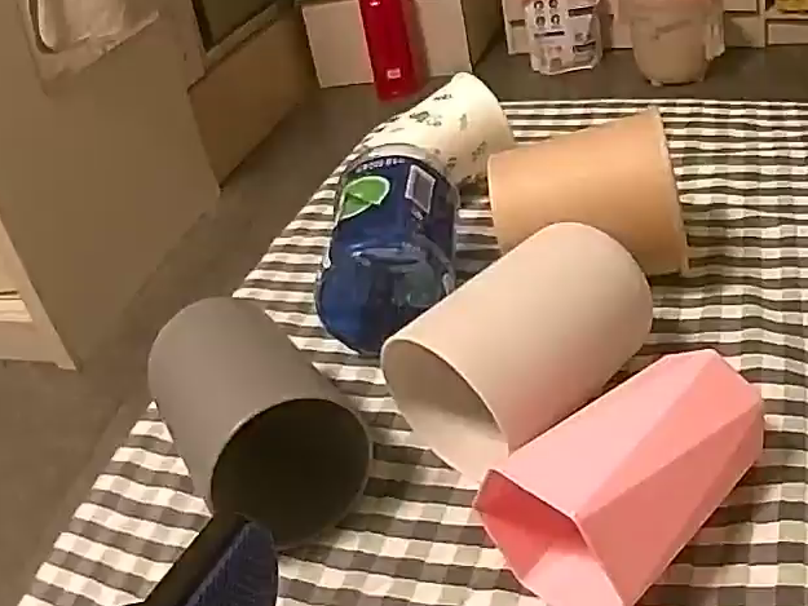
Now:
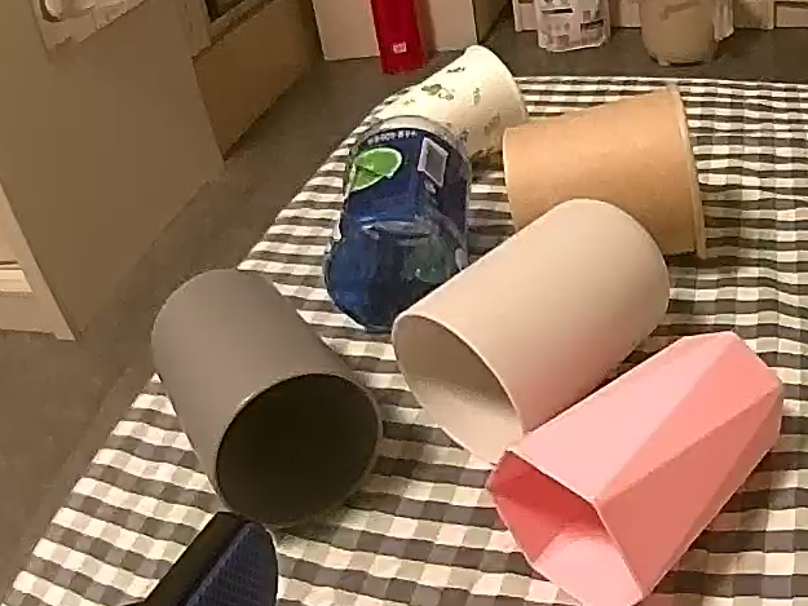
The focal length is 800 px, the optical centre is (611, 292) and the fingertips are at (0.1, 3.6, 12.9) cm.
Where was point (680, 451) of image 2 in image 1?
[661, 467]
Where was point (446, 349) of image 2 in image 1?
[434, 372]
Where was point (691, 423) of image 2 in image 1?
[671, 439]
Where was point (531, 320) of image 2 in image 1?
[515, 342]
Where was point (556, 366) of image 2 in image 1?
[540, 386]
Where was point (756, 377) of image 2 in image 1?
[737, 394]
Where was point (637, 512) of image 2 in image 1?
[620, 528]
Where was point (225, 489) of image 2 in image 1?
[220, 510]
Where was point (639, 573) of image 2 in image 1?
[622, 587]
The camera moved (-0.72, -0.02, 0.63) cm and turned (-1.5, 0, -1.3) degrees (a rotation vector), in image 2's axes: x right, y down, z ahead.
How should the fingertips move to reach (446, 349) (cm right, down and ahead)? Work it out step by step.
Same point in image 1: (434, 372)
Lens distortion: too large to triangulate
Depth: about 32.0 cm
Right of the camera = (x - centre x) * depth / focal length = (446 - 611) * 32.0 / 800 = -6.6 cm
Down from the camera = (y - centre y) * depth / focal length = (349 - 292) * 32.0 / 800 = 2.3 cm
From the fingertips = (right, down, depth) - fingertips = (-6.6, 2.3, 32.0) - (0.1, 3.6, 12.9) = (-6.7, -1.3, 19.1) cm
If I closed now, would that point be between the fingertips? no
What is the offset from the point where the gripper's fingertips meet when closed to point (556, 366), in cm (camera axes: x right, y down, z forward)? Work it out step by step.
Same point in image 1: (540, 386)
Lens distortion: small
Corrected for the turn = (540, 386) rotated by (1.5, 0, 1.3) degrees = (538, 363)
Parallax in x = 538 - 556 = -18 px
Pixels from centre = 538 - 611 = -73 px
Depth = (focal length * move right - pixels from centre * move ahead) / parallax = (800 * (-0.72) - (-73) * 0.63) / (-18) = (-576 - (-45.99)) / (-18) = -530.01 / (-18) = 29.4 cm
Right of the camera = (x - centre x) * depth / focal length = (556 - 611) * 29.4 / 800 = -2.0 cm
Down from the camera = (y - centre y) * depth / focal length = (366 - 292) * 29.4 / 800 = 2.7 cm
From the fingertips = (right, down, depth) - fingertips = (-2.0, 2.7, 29.4) - (0.1, 3.6, 12.9) = (-2.1, -0.9, 16.5) cm
If I closed now, would that point be between the fingertips? no
